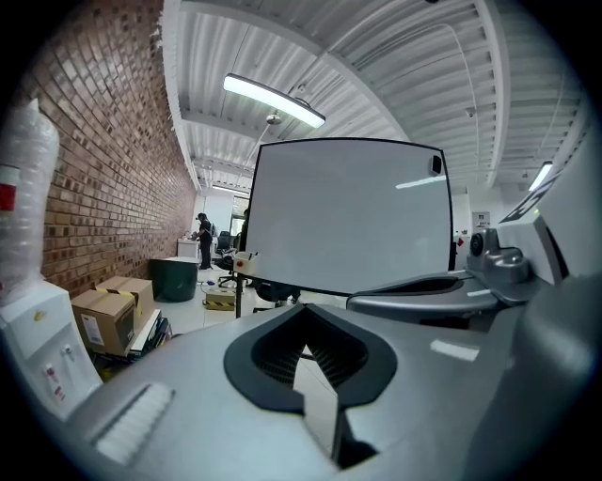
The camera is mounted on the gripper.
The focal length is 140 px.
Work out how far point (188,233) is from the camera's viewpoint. 3.55 meters
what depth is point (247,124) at 2.02 meters
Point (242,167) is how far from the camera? 3.50 meters
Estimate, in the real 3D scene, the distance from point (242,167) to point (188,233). 2.49 meters
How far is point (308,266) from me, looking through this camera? 0.74 meters
